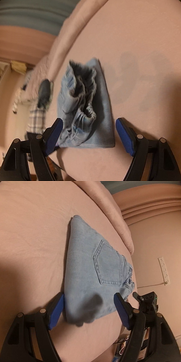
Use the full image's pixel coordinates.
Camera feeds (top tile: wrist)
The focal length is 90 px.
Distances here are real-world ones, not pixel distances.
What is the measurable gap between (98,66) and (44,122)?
824 mm

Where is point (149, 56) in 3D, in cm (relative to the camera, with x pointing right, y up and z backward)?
(9.1, 5.4, -10.4)

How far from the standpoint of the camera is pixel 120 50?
6.30 inches

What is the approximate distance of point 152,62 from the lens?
100mm

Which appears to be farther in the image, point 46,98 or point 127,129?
point 46,98

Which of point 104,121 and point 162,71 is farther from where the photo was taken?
point 104,121

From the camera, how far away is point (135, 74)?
12.5 centimetres

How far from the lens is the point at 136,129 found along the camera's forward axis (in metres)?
0.103

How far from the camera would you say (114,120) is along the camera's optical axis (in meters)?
0.140

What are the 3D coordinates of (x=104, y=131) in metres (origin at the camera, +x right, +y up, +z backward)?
(0.026, -0.073, -0.141)

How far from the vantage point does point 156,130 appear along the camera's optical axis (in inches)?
3.07

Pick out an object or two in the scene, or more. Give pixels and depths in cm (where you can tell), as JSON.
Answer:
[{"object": "plaid cloth", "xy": [36, 119], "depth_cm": 72.1}, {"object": "pants", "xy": [84, 106]}, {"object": "dark folded garment", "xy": [44, 94], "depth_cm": 61.4}]

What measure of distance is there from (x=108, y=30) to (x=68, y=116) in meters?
0.252

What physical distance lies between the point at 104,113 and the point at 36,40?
1421 mm

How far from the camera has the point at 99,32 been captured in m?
0.251

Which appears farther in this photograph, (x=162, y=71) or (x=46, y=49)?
(x=46, y=49)

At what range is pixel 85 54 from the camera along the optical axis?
293 millimetres

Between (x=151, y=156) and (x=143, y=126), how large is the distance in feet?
0.156
